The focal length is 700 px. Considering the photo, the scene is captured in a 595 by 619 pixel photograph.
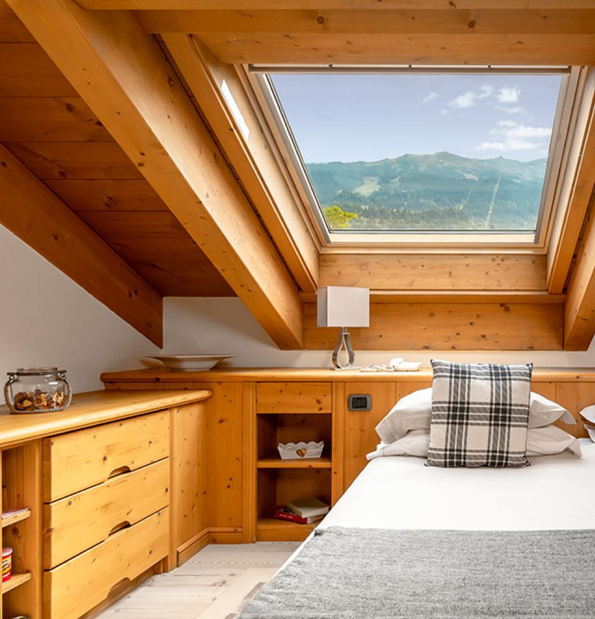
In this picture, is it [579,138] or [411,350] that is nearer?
[579,138]

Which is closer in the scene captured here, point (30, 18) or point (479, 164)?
point (30, 18)

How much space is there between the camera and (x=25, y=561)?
1974mm

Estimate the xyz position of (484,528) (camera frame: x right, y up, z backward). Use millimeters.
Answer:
(463, -543, -1724)

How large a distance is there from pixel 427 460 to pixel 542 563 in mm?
1157

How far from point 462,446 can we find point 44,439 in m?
1.44

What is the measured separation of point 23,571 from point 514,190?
2597 millimetres

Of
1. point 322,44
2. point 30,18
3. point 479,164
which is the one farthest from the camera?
point 479,164

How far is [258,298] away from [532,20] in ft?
5.49

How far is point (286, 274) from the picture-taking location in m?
3.46

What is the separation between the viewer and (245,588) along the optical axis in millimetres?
2582

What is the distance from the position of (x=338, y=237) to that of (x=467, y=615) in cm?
261

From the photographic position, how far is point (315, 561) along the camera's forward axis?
1429mm

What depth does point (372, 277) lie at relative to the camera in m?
3.59

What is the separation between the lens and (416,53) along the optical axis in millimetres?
2221

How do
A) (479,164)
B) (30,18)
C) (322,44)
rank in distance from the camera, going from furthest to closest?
(479,164), (322,44), (30,18)

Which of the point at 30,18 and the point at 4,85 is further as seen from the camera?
the point at 4,85

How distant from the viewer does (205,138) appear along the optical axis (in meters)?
2.55

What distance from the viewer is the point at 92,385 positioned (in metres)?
3.25

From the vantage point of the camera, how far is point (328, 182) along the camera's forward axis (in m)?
3.30

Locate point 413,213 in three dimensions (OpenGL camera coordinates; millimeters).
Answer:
(577, 475, -3453)

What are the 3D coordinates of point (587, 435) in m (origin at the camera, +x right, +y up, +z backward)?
(1.31, -0.57, -3.14)

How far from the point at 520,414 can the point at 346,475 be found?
3.24 ft
